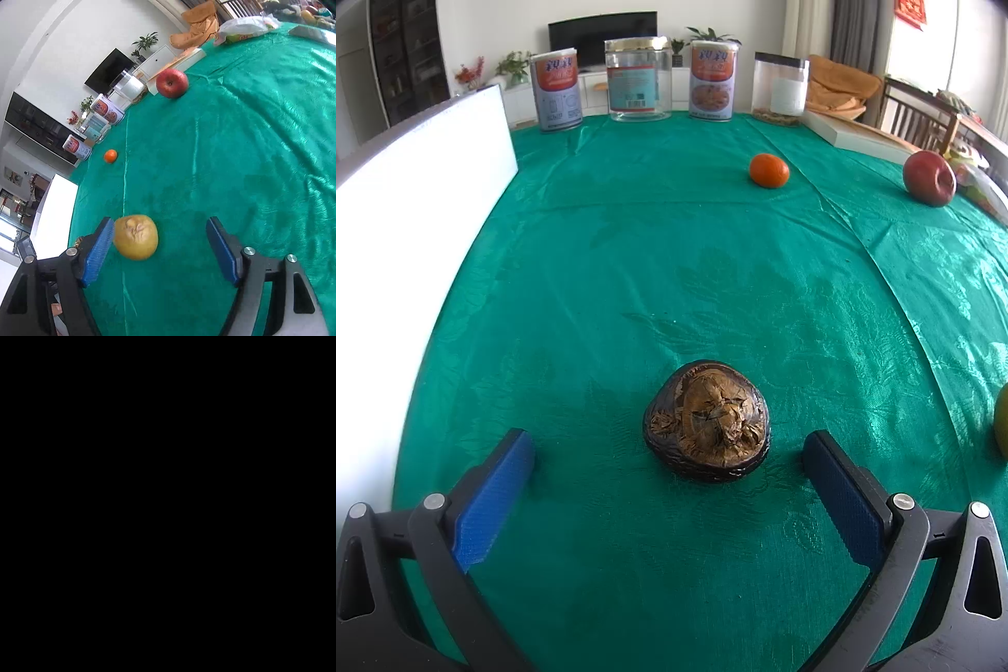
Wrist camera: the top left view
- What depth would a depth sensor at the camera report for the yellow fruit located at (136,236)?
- 14.1 cm.
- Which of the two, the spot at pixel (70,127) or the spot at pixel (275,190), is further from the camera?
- The spot at pixel (70,127).
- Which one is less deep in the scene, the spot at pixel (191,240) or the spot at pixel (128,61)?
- The spot at pixel (191,240).
